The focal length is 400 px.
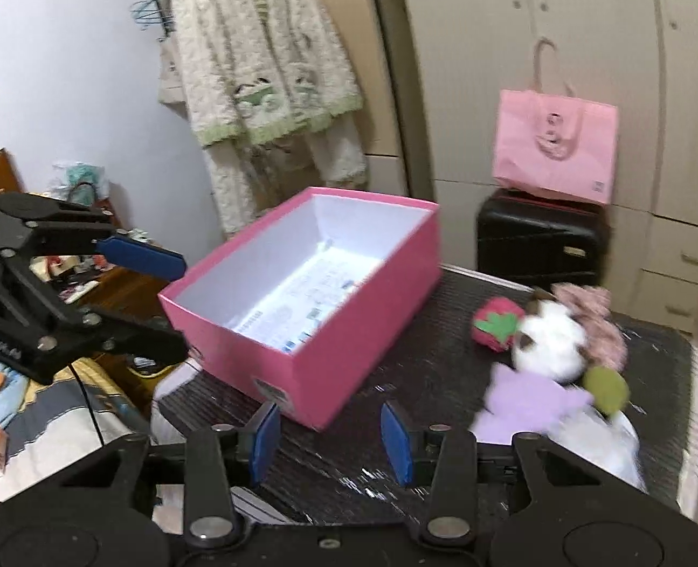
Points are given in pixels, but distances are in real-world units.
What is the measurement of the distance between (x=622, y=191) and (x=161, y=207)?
5.538ft

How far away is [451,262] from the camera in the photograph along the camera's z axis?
1.40 m

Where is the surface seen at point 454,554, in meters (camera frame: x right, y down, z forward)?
(0.017, 0.040, 0.050)

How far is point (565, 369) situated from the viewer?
33.9cm

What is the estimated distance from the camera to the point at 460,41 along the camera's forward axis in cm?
95.0

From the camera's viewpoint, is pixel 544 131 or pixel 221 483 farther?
pixel 544 131

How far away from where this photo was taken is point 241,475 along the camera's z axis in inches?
3.45

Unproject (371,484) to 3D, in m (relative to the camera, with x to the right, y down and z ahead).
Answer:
(0.021, 0.173, 0.319)

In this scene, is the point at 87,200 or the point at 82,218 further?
the point at 87,200

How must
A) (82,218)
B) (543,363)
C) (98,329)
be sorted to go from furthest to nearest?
(543,363) > (82,218) > (98,329)

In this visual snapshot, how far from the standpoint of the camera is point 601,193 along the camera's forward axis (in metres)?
0.83

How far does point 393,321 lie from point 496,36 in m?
0.91

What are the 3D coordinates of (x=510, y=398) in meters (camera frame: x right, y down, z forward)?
(0.147, 0.100, 0.332)

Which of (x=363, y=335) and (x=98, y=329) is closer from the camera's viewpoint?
(x=98, y=329)

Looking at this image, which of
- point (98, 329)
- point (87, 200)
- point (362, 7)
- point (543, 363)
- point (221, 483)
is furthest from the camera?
point (87, 200)

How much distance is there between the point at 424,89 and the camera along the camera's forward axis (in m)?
1.09

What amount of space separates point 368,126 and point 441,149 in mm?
332

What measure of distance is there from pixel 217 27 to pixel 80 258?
2.850 ft

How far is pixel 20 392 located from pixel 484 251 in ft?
4.42

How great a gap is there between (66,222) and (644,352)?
21.82 inches

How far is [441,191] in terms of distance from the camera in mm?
1267

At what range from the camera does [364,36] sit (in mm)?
1174

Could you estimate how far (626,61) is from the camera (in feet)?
2.38
